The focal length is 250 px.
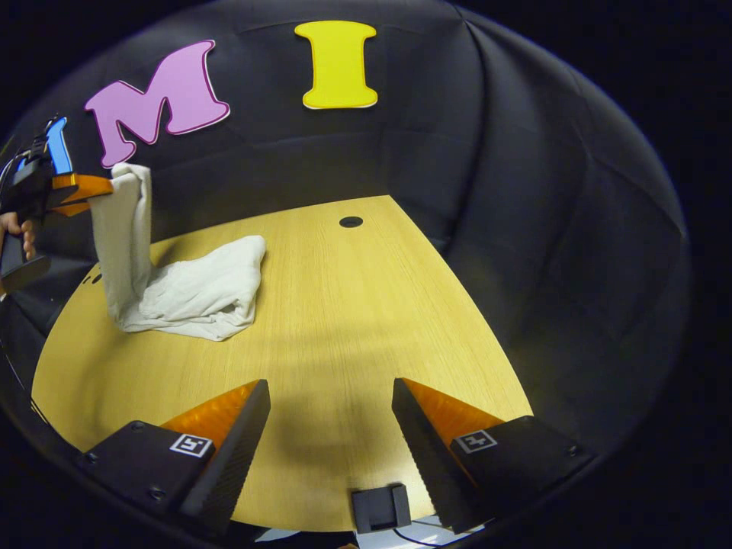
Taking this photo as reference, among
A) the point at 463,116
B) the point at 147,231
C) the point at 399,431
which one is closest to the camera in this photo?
the point at 399,431

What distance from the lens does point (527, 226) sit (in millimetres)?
461

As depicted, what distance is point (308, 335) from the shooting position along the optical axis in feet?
1.047

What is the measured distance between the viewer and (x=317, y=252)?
0.468 metres

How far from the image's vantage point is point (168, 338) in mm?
302

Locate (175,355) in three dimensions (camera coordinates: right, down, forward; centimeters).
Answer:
(-29.5, 14.7, 27.7)

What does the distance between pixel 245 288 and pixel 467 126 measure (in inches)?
25.82

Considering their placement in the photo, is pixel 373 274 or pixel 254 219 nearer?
pixel 373 274

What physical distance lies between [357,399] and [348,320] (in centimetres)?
12.9

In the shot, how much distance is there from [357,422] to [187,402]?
9.04 inches

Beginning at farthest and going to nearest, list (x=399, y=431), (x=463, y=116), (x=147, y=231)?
(x=463, y=116) > (x=147, y=231) > (x=399, y=431)

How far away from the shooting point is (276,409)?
23.1 cm

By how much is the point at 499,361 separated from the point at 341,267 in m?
0.308

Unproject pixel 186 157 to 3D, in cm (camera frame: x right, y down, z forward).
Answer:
(-39.1, -31.3, 37.8)

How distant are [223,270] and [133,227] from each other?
0.221m

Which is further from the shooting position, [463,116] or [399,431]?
[463,116]

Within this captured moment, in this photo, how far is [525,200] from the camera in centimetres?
44.4

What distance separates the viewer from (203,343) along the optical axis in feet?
0.988

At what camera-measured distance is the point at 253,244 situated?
41.8 centimetres

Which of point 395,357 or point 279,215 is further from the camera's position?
point 279,215

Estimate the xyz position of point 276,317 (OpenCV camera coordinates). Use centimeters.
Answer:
(-13.5, 7.5, 34.6)

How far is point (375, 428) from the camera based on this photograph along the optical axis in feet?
0.702

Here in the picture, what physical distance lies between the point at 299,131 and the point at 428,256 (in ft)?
1.348
